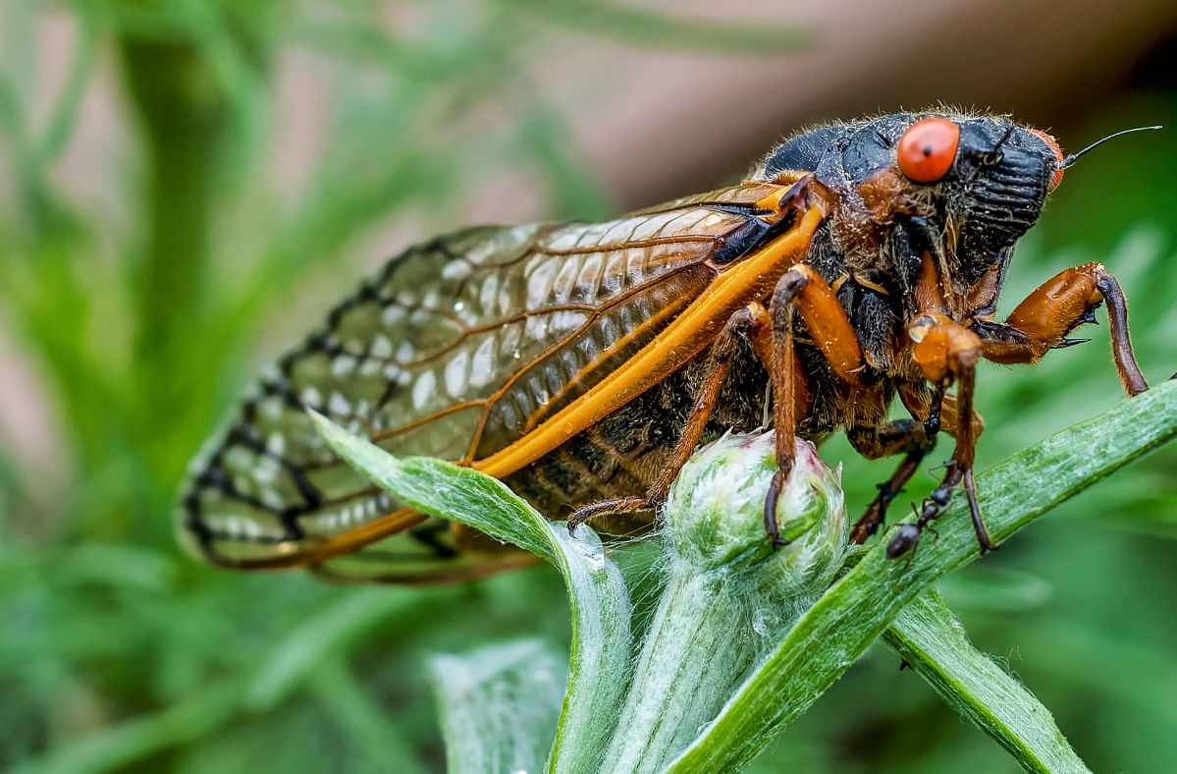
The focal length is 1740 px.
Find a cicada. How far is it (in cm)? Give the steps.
Location: (666, 350)
Edges: (185, 491), (1096, 265)
Span in the image = √((1096 - 185)² + (491 - 265)²) = 939 px
True span ≈ 3.8 cm
Depth = focal length · true span / span in the image = 1740 · 3.8 / 939 = 7.0 cm
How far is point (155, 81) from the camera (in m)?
0.094
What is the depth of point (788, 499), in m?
0.054
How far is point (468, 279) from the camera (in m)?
0.080
